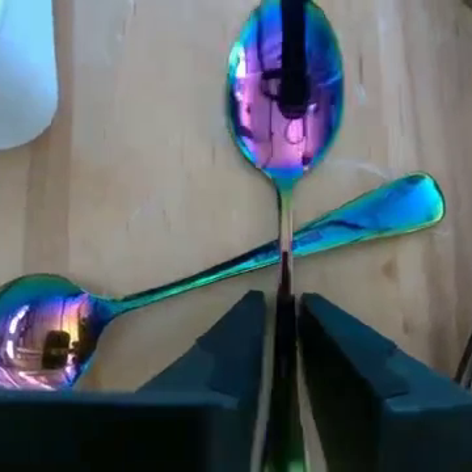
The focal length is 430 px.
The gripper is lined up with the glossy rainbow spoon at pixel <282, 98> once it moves 0.000 m to the left and 0.052 m up.
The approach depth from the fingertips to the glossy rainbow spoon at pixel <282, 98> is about 0.021 m.
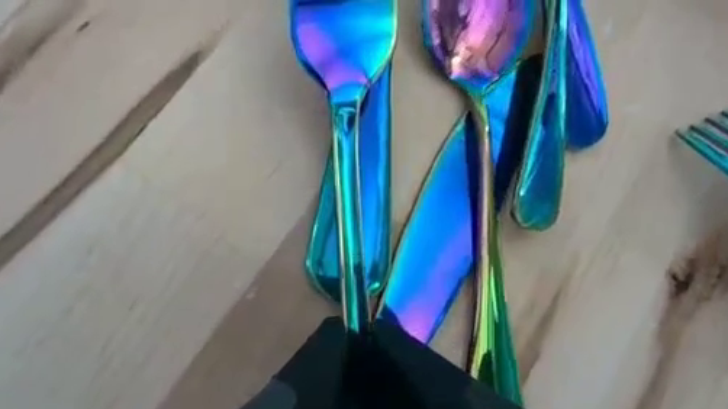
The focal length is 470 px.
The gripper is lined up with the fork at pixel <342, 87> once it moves 0.005 m to the left and 0.054 m up.
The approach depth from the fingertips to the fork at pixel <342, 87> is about 0.016 m.
